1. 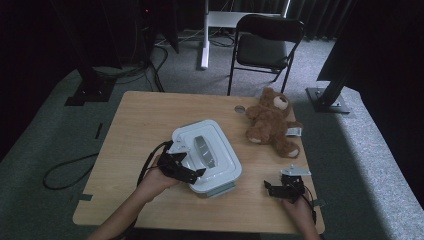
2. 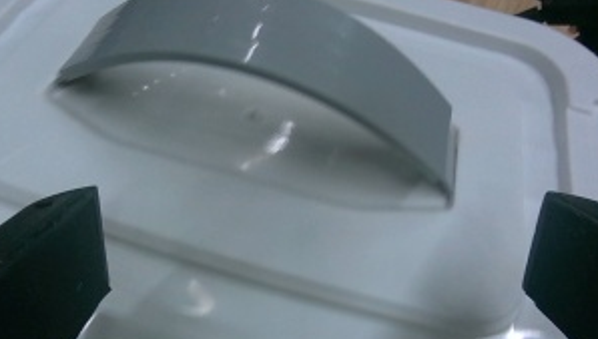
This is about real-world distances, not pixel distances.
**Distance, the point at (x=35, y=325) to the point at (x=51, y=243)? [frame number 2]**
1.3 cm.

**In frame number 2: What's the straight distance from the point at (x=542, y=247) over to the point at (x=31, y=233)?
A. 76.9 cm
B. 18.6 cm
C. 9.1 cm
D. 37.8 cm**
C

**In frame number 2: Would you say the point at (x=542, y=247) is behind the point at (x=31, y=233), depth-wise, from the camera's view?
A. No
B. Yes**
B

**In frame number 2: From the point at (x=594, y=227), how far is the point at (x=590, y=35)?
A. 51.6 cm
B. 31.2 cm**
B

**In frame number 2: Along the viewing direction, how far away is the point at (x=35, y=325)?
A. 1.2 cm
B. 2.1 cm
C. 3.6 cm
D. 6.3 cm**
D

